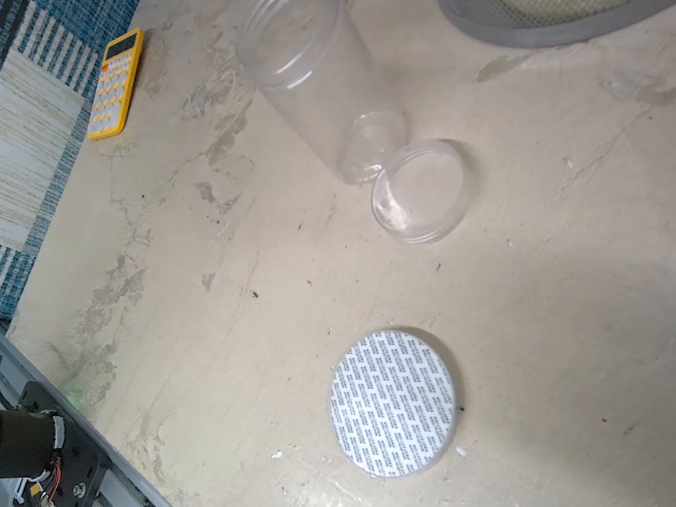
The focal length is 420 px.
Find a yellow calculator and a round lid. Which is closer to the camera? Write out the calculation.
Yellow calculator: pixel (119, 63), depth ~ 57.6 cm
Round lid: pixel (391, 385), depth ~ 26.2 cm
Depths: 26.2 < 57.6
Closer: round lid
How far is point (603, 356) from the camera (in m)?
0.212
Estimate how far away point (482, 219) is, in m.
0.263
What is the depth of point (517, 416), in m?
0.227
